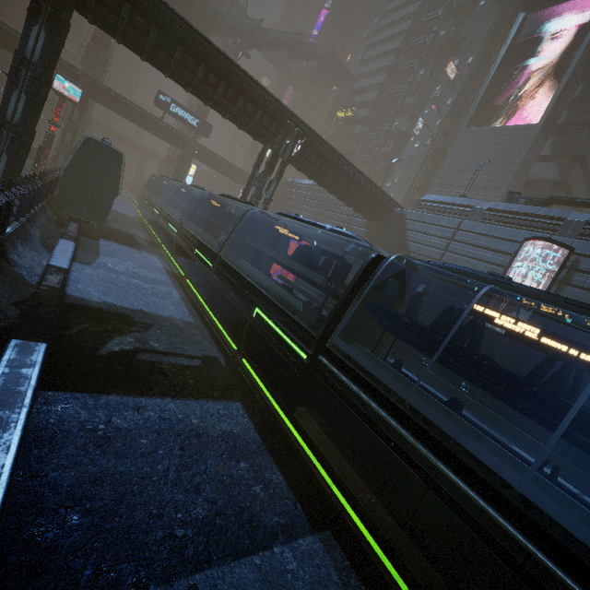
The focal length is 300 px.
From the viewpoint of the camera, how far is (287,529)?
5.89 meters

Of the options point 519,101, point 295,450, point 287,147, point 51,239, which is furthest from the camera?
point 519,101

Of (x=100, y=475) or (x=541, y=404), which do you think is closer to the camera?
(x=541, y=404)

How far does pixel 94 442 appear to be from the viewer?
227 inches

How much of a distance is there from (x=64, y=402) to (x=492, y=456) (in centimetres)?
805

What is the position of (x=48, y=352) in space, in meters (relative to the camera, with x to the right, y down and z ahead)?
(-6.30, 1.47, 7.54)

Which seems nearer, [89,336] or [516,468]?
[516,468]

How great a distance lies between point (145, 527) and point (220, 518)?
4.34 ft

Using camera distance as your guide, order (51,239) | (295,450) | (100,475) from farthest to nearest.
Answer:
(51,239) → (295,450) → (100,475)

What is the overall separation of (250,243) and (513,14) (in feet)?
182

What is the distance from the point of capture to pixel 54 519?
4328 millimetres

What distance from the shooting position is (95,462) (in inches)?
213

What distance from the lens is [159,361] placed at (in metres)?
9.44

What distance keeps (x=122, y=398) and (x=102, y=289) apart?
7265 millimetres

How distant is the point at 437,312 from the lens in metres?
21.0

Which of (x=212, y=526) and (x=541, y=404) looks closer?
(x=541, y=404)

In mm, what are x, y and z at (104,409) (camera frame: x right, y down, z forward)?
(-4280, 2581, 6633)

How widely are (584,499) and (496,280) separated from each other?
4.21 meters

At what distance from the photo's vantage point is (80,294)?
11297 mm

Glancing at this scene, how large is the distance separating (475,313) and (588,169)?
138 feet

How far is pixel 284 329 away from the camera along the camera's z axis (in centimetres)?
870

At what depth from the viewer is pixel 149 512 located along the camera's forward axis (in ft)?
16.5

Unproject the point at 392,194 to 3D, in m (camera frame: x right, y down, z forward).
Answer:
(15.26, -15.84, 46.28)
